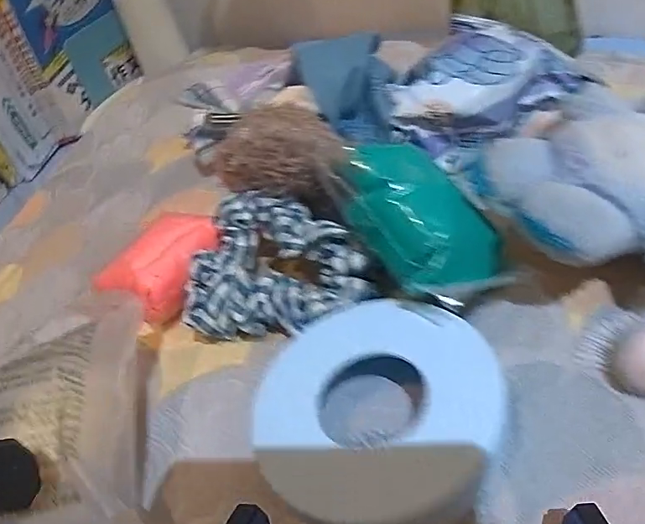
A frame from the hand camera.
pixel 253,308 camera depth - 17.6 cm
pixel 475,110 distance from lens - 20.1 cm
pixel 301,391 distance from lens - 13.7 cm
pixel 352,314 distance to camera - 15.1 cm
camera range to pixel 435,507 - 10.3 cm
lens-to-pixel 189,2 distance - 49.5 cm
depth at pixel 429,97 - 20.1 cm
